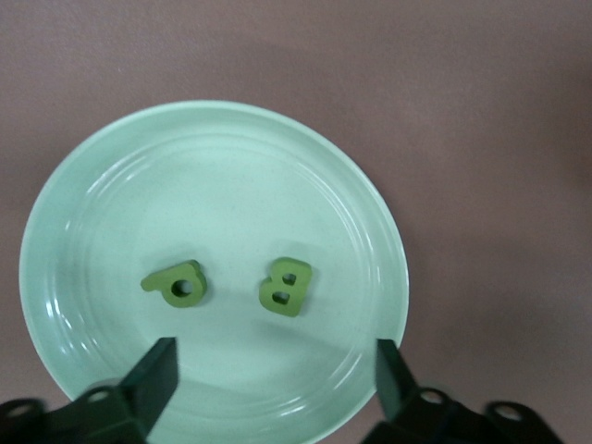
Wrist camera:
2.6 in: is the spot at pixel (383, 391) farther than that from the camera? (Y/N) Y
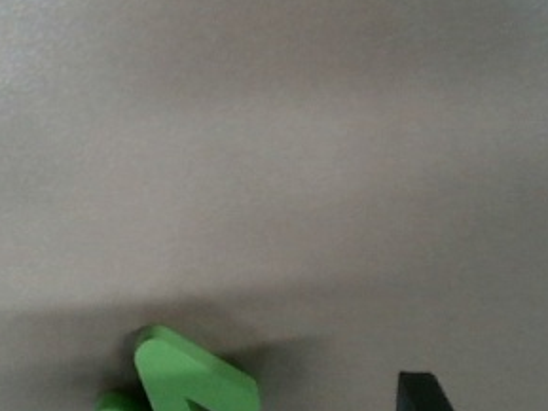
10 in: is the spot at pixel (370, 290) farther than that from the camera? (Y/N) N
